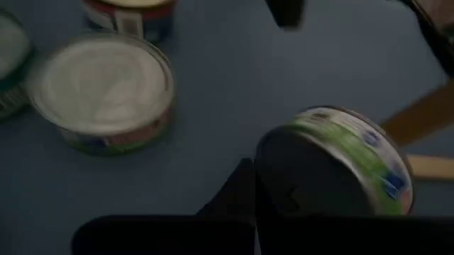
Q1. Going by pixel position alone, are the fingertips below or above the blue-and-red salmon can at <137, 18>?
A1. Below

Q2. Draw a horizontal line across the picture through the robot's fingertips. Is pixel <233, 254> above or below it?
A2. Below

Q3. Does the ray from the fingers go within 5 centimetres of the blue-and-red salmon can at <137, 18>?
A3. No

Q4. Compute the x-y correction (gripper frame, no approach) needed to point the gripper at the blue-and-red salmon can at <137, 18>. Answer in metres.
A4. Left: 0.084 metres and up: 0.075 metres

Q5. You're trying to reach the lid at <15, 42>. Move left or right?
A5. Left

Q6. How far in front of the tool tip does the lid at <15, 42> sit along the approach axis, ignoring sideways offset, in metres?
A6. 0.061 metres

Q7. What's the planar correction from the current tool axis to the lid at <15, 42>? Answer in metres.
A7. Left: 0.148 metres and up: 0.057 metres

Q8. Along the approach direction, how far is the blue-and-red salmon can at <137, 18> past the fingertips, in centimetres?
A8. 10.8 centimetres

